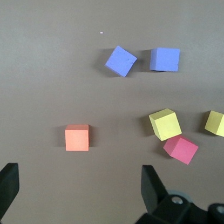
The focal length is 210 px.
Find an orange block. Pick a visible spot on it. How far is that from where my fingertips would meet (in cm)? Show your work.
Where the fingertips would meet: pixel (80, 175), depth: about 16.4 cm
Orange block: pixel (77, 138), depth: about 57.1 cm
Ahead = object depth - fingertip depth = 57.1 - 16.4 = 40.7 cm
Right of the fingertips: about -3.3 cm
Down from the fingertips: about 5.1 cm
Total distance = sqrt(ahead^2 + right^2 + down^2) = sqrt(40.7^2 + (-3.3)^2 + 5.1^2) = 41.2 cm
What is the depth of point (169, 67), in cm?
54.6
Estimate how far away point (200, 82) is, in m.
0.613
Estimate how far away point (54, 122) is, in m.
0.625
